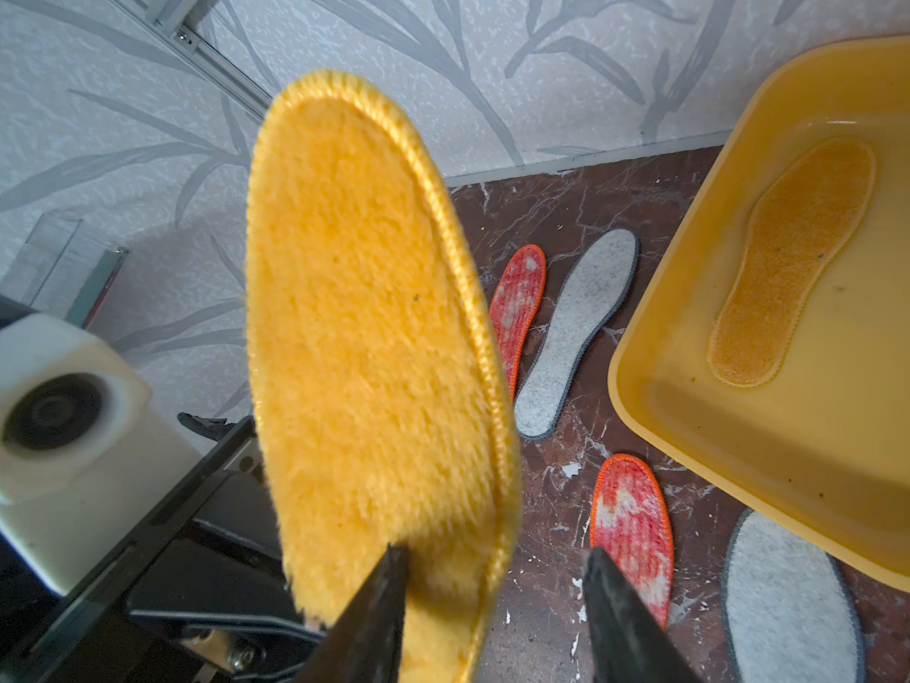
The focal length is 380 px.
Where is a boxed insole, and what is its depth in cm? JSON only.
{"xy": [790, 260], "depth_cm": 34.6}
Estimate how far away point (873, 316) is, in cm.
30.9
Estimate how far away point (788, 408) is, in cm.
32.3
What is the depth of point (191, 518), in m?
0.131
